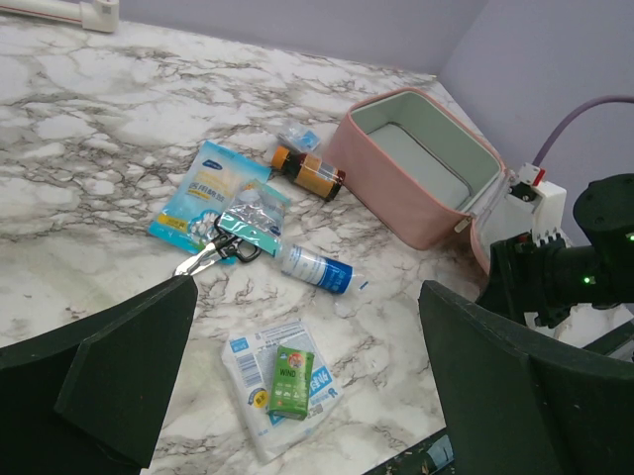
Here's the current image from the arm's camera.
Horizontally, the gripper falls on this side of the green box at 293,363 in the photo: right
For the orange cap at 282,152 versus the green box at 293,363 in the camera frame, the vertical direction is up.
The sideways direction that takes the gripper toward the orange cap at 282,152 is left.
